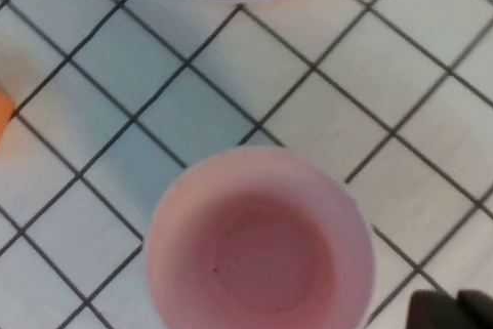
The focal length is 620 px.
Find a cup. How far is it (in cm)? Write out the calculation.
Location: (259, 242)
Edges: (149, 288), (369, 236)
Apparent size = sqrt((369 - 149)^2 + (288 - 236)^2) = 226 px
Physical size ≈ 10.9 cm
Depth = focal length * physical size / apparent size = 620 * 10.9 / 226 = 29.9 cm
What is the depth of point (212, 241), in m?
0.315
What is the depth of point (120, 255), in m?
0.332
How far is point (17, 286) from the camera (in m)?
0.340
